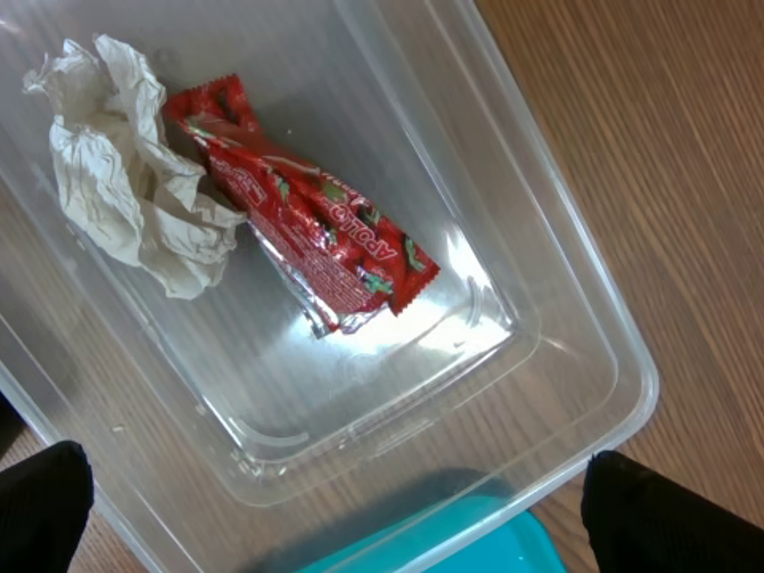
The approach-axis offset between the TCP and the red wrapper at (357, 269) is 0.135m.
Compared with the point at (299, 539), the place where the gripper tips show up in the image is higher.
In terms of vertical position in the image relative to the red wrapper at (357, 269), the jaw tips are further down.
